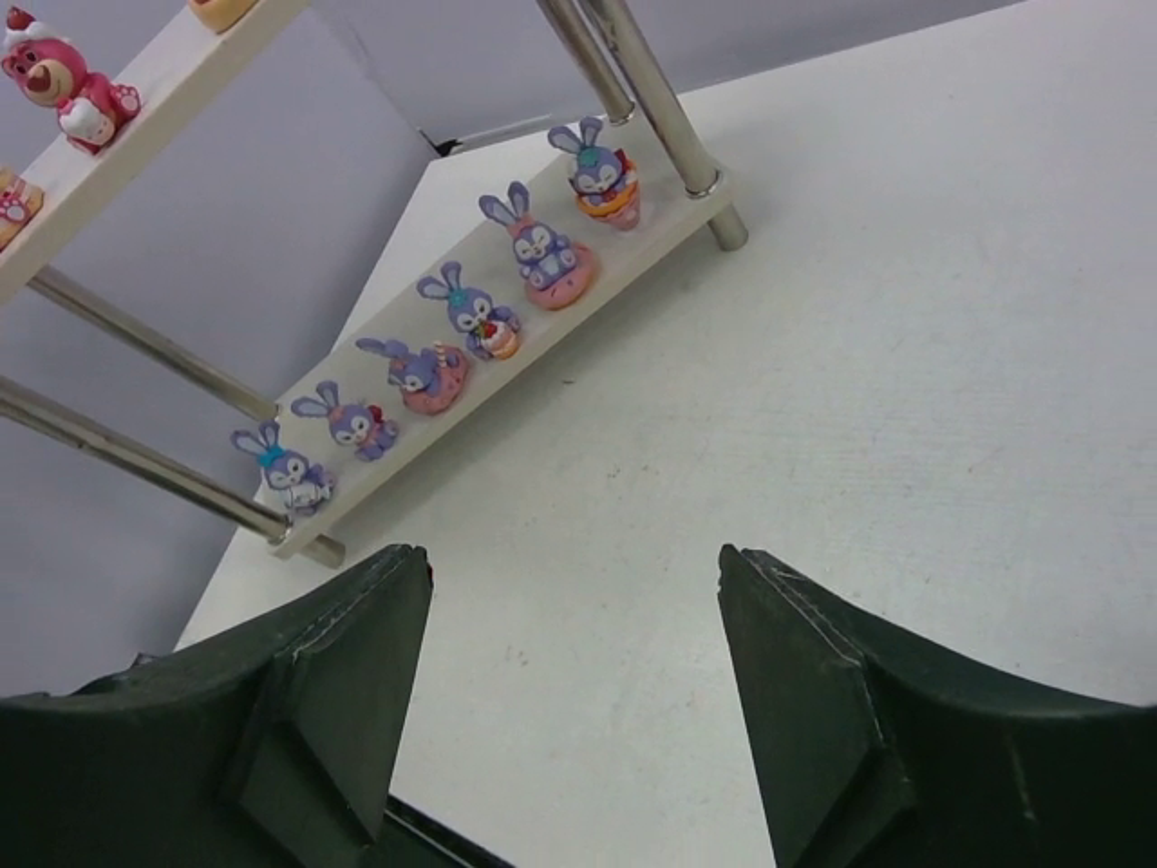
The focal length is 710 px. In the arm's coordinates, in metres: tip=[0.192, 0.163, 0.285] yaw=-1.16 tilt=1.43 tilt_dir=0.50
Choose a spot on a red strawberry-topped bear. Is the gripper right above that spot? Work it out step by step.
Red strawberry-topped bear: at (94, 107)
Where the gripper would land: (870, 717)
Gap right in the picture ≈ -0.270 m
Gap up in the picture ≈ 0.282 m
Picture right, in the arm's axes = (cos(yaw), sin(yaw)) = (cos(-1.16), sin(-1.16)) = (0.399, -0.917)
Picture up, in the arm's axes = (-sin(yaw), cos(yaw)) = (0.917, 0.399)
Move = gap right × picture right + gap up × picture up = -0.270 × (0.399, -0.917) + 0.282 × (0.917, 0.399) = (0.151, 0.360) m
Goal = tip + move = (0.192, 0.163) + (0.151, 0.360) = (0.343, 0.523) m
Length of the move = √(0.151² + 0.360²) = 0.390 m
Lined up (within 0.02 m)? 0.390 ≥ 0.02, so no
